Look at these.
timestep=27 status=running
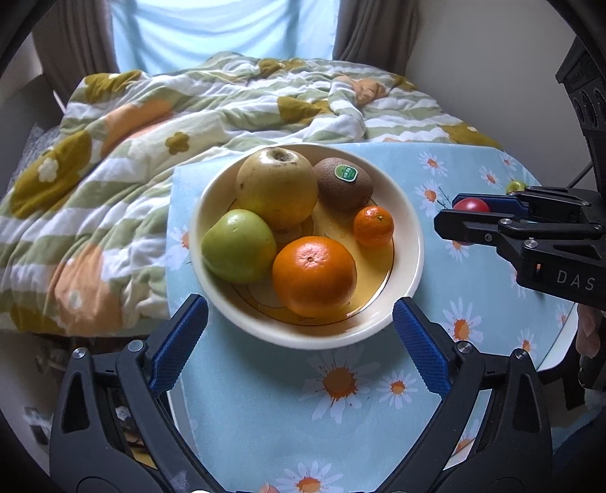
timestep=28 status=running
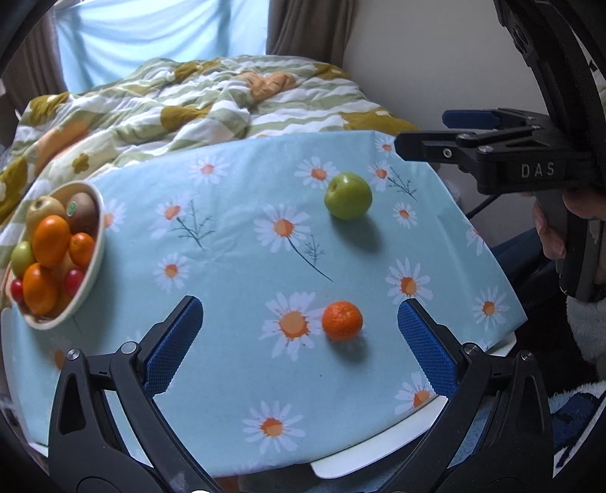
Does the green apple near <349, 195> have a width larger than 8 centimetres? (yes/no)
no

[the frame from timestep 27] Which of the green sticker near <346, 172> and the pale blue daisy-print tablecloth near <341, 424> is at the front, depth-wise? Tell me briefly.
The pale blue daisy-print tablecloth is nearer the lens.

